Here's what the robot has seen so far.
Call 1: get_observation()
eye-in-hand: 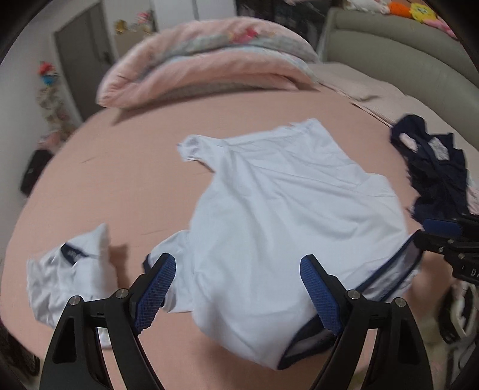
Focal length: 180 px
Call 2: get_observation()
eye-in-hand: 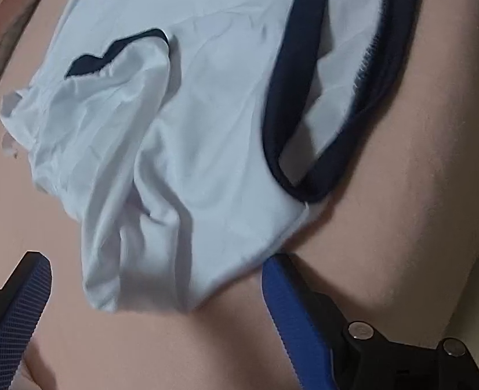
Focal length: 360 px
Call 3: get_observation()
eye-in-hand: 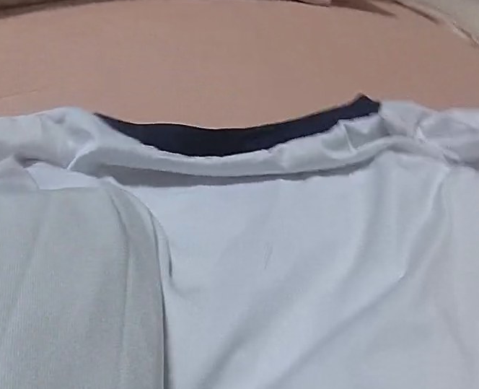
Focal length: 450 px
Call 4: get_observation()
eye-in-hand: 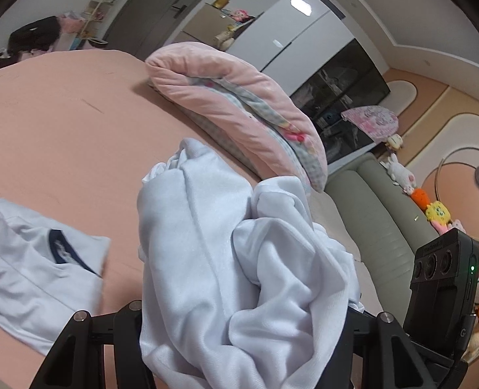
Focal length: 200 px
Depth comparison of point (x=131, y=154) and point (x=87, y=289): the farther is point (x=131, y=154).
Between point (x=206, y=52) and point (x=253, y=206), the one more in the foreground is point (x=253, y=206).
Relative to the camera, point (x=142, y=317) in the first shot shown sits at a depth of 0.066 meters.
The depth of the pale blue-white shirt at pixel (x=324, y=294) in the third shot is 0.164 meters.
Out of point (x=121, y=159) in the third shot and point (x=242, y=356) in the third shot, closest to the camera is point (x=242, y=356) in the third shot.
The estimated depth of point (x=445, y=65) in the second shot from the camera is 0.099 meters.
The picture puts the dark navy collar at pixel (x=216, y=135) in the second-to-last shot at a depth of 0.227 meters.
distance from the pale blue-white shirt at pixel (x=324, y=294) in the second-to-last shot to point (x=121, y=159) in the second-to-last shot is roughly 0.099 meters
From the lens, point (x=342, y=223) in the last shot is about 1.222 meters away.
